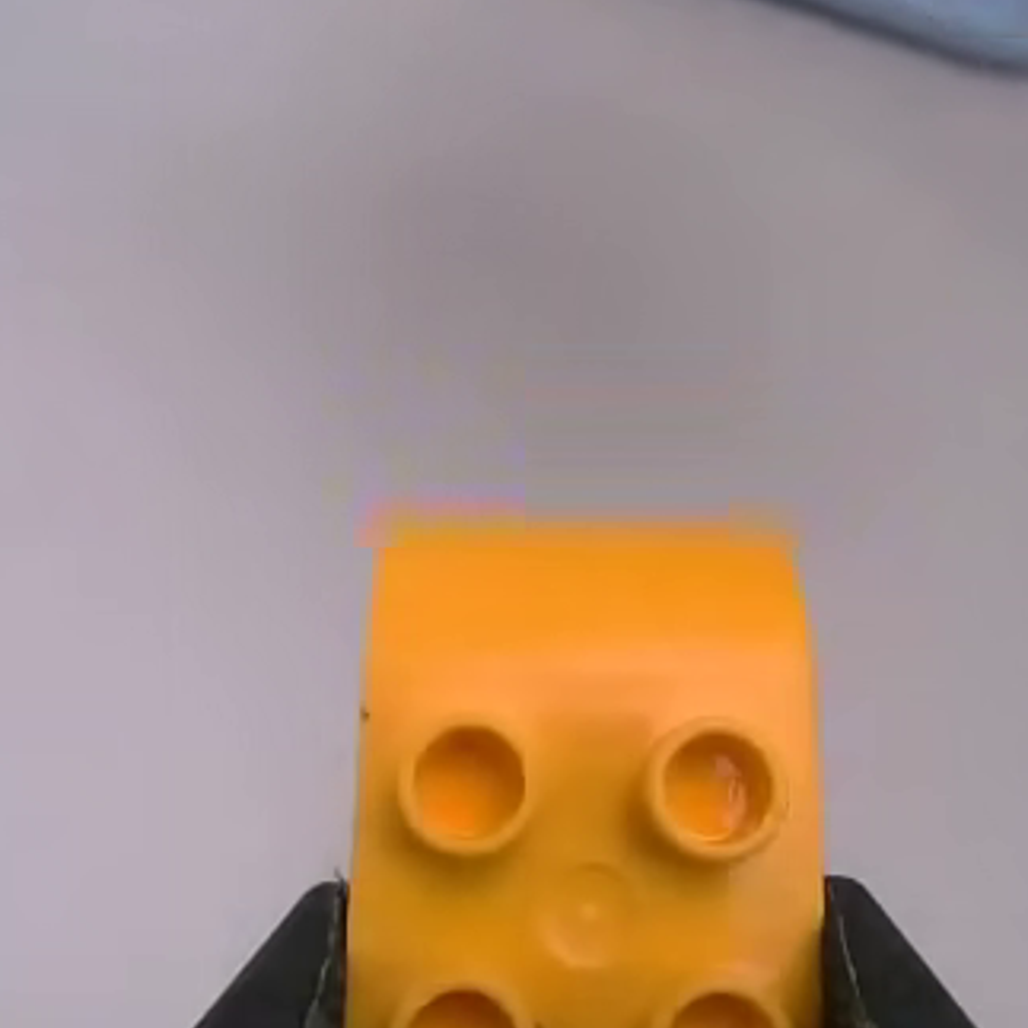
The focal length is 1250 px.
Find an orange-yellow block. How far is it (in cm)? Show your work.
Location: (584, 886)
Edges: (351, 892), (819, 892)
Size in the image = 819 - 351 = 468 px
True size: about 3.1 cm
Distance from the camera = focal length * true size / size in the image = 1250 * 3.1 / 468 = 8.3 cm
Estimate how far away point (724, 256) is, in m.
0.36
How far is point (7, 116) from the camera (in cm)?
34.8
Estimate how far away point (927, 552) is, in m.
0.31
